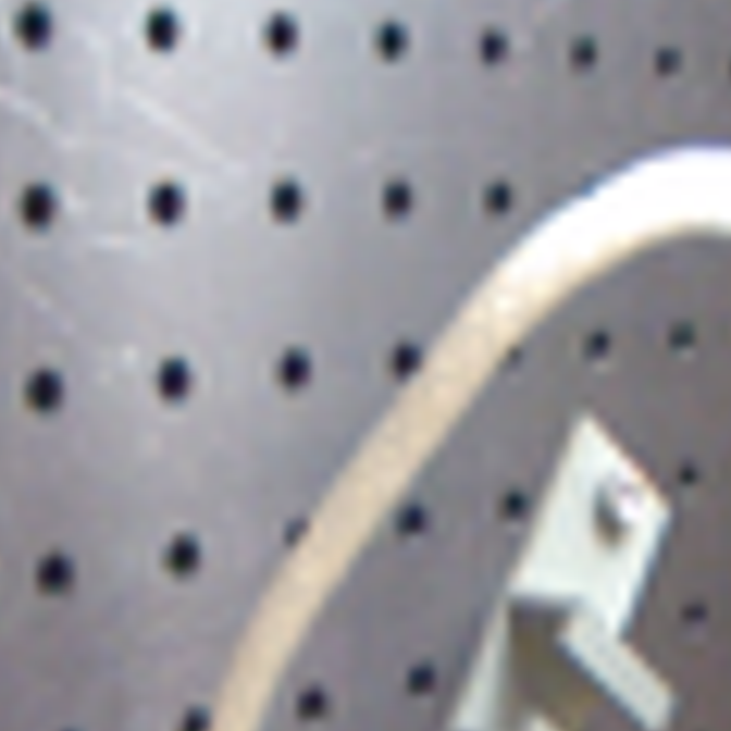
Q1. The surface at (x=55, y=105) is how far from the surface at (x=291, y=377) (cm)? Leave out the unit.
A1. 6.7

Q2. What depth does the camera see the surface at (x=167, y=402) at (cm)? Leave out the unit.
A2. 24.2

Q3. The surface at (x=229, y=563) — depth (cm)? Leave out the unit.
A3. 24.7

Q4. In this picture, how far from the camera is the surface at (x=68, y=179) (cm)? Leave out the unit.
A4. 23.4

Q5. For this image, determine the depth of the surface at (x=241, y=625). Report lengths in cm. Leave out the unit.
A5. 24.8

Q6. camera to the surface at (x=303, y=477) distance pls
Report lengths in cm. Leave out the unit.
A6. 25.5

